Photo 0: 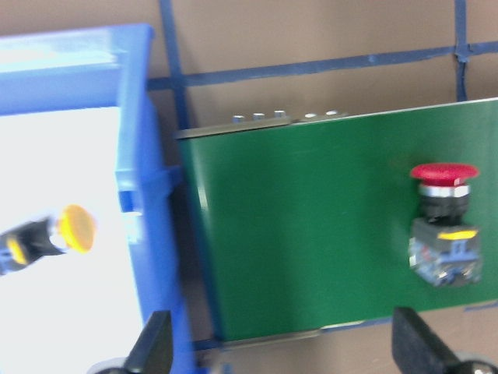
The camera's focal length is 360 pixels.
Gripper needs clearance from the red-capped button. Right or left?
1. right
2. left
2
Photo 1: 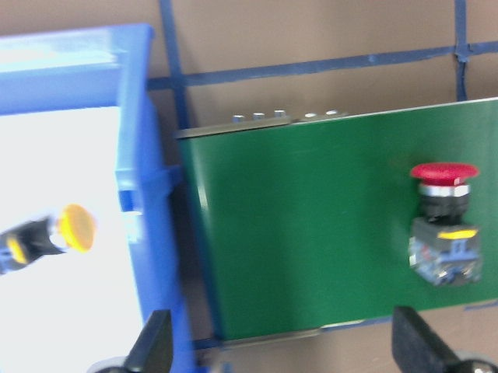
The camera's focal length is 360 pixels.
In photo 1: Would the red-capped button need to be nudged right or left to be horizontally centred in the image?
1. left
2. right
1
